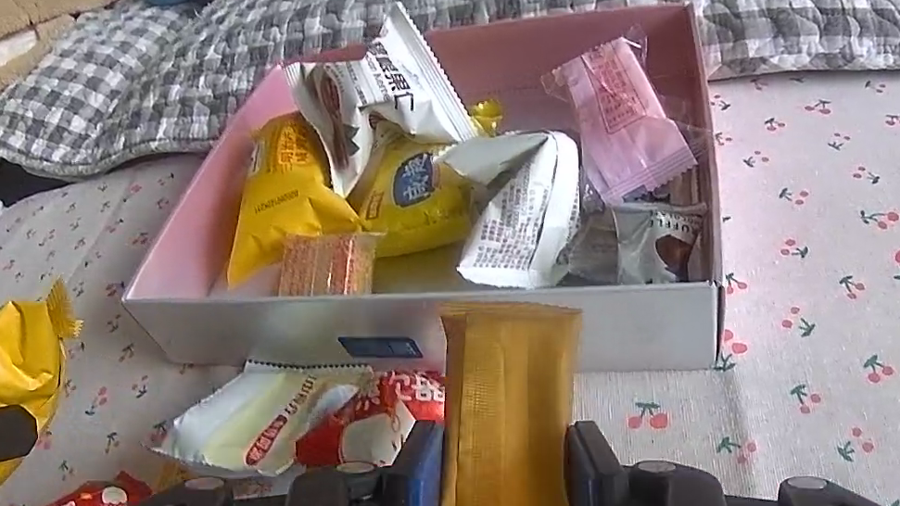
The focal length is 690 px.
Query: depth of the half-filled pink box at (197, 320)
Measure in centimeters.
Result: 27.3 centimeters
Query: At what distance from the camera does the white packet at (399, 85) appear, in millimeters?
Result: 297 millimeters
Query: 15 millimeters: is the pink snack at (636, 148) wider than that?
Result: Yes
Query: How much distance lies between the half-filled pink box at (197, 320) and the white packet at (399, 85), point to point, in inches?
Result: 5.3 inches
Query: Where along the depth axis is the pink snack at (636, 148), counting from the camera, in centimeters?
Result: 25.6 centimeters
